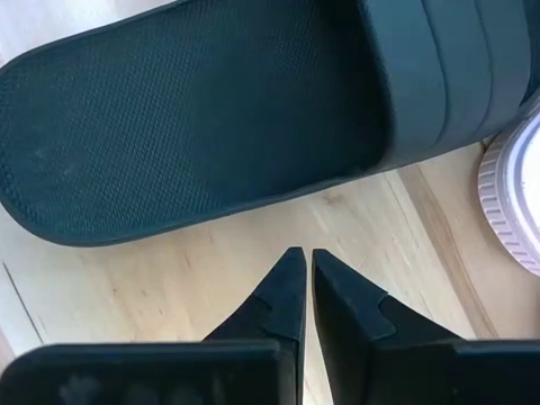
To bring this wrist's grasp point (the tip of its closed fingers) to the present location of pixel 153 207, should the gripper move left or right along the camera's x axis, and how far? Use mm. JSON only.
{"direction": "left", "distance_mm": 56}

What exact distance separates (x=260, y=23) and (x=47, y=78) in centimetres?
7.7

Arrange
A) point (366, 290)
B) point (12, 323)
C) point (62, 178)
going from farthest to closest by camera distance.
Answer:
point (12, 323), point (62, 178), point (366, 290)

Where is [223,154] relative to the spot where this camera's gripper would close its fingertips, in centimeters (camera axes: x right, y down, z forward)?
(-3.1, -3.6, 2.5)

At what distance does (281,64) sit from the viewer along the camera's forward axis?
0.434ft

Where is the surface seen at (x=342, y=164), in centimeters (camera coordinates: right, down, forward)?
(2.7, -1.4, 13.4)

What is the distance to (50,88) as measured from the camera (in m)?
0.130

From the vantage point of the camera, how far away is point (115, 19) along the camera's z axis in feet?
0.514

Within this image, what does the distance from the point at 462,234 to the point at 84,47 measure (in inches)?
6.94

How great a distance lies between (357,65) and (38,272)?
14.9 centimetres

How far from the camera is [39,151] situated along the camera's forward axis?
0.128 m

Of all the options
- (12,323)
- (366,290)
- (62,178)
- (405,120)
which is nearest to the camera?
(366,290)

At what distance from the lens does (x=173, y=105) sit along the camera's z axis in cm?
13.4

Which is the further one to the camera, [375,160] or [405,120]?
[375,160]

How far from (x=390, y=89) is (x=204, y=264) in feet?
0.332

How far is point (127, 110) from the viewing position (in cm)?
13.2

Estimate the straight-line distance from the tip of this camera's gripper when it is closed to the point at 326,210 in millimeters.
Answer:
58

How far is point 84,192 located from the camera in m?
0.129

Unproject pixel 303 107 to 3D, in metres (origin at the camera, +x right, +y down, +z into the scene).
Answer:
(0.012, -0.034, 0.133)

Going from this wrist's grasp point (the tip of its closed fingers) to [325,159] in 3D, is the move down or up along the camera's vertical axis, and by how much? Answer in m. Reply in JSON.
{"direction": "up", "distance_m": 0.035}

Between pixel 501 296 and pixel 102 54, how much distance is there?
200 mm

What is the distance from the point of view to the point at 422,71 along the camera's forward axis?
106mm

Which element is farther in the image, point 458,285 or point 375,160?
point 458,285

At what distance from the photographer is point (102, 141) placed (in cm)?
13.1

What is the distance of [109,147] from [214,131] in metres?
0.037

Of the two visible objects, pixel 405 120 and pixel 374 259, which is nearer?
pixel 405 120

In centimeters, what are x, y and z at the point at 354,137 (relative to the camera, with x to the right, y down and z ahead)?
(3.1, -2.4, 13.4)
